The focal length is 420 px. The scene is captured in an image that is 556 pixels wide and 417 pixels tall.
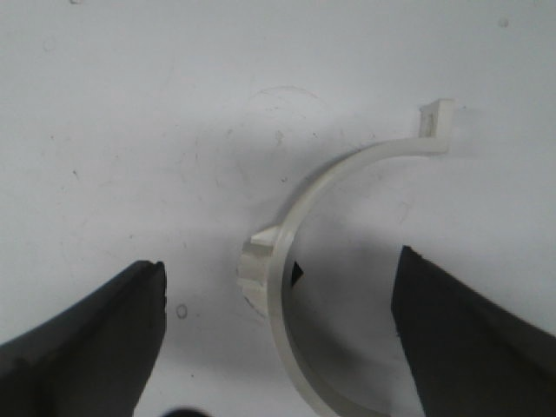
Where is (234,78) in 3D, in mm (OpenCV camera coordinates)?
(-19, -48, 184)

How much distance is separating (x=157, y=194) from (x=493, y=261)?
145 millimetres

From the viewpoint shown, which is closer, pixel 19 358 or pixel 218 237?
pixel 19 358

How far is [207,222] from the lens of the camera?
18.3 cm

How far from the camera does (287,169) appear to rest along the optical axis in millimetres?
183

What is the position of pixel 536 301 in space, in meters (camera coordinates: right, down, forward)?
(0.109, 0.047, 0.182)

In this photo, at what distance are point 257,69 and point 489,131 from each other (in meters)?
0.10

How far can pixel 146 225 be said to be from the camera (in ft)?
0.60

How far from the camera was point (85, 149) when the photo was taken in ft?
0.60

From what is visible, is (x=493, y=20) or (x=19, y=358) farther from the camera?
(x=493, y=20)

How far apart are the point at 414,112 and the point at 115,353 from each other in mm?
149

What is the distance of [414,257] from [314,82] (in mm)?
96

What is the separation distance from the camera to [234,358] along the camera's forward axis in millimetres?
182

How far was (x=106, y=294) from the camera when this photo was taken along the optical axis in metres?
0.09

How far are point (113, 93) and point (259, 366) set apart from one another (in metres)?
0.13

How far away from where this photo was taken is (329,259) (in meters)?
0.18

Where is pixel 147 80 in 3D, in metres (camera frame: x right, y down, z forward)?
(-0.056, -0.047, 0.184)

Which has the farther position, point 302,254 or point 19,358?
point 302,254

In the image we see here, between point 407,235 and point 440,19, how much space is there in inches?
3.69

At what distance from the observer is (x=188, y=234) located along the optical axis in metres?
0.18

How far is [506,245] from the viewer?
18.2cm
